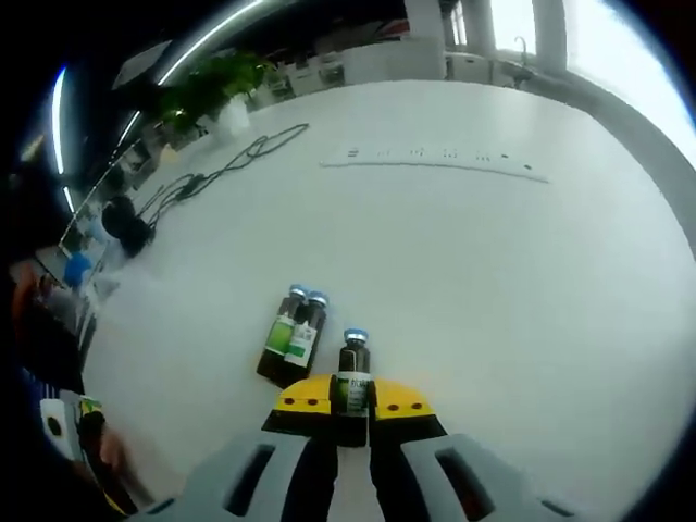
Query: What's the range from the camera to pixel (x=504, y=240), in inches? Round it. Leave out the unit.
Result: 6
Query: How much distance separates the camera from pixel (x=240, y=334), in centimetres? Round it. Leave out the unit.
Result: 17
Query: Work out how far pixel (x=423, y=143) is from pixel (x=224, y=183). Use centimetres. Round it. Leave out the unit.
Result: 34
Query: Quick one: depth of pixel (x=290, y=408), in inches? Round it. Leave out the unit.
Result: 3
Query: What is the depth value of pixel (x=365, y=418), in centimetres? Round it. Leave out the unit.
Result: 9
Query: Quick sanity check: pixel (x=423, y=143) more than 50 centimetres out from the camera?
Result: No
